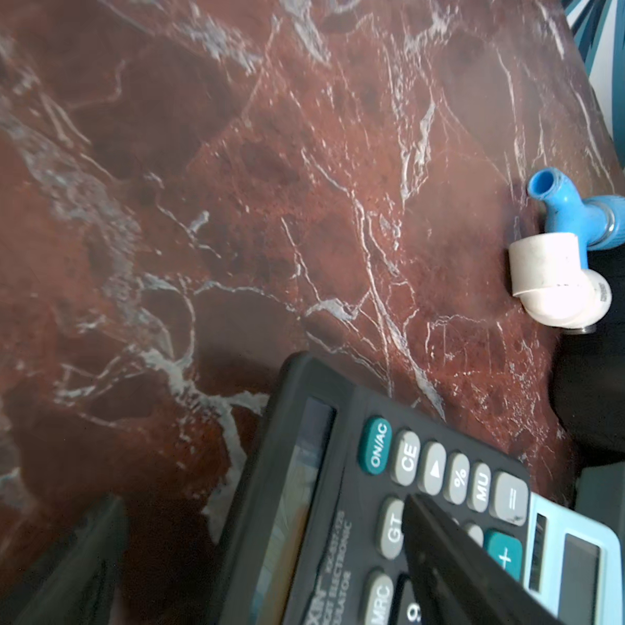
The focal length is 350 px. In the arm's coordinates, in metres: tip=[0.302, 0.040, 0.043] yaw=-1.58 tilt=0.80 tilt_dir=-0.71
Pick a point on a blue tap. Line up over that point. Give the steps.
Blue tap: at (602, 217)
Going straight down, the gripper lands at: (263, 509)
Offset right in the picture ≈ 0.271 m
Offset up in the picture ≈ 0.126 m
Picture right, in the arm's axes = (cos(yaw), sin(yaw)) = (cos(-1.58), sin(-1.58)) = (-0.009, -1.000)
Picture up, in the arm's axes = (-sin(yaw), cos(yaw)) = (1.000, -0.009)
Move = offset right × picture right + offset up × picture up = 0.271 × (-0.009, -1.000) + 0.126 × (1.000, -0.009) = (0.124, -0.272) m
Target = tip + move = (0.302, 0.040) + (0.124, -0.272) = (0.426, -0.232) m
Length of the move = √(0.124² + (-0.272)²) = 0.299 m
Already lined up (within 0.02 m)? 0.299 ≥ 0.02, so no
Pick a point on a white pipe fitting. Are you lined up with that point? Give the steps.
White pipe fitting: at (563, 294)
Going straight down, the gripper lands at: (263, 509)
Offset right in the picture ≈ 0.198 m
Offset up in the picture ≈ 0.071 m
Picture right, in the arm's axes = (cos(yaw), sin(yaw)) = (cos(-1.58), sin(-1.58)) = (-0.009, -1.000)
Picture up, in the arm's axes = (-sin(yaw), cos(yaw)) = (1.000, -0.009)
Move = offset right × picture right + offset up × picture up = 0.198 × (-0.009, -1.000) + 0.071 × (1.000, -0.009) = (0.069, -0.199) m
Target = tip + move = (0.302, 0.040) + (0.069, -0.199) = (0.371, -0.159) m
Length of the move = √(0.069² + (-0.199)²) = 0.211 m
Lined up (within 0.02 m)? 0.211 ≥ 0.02, so no
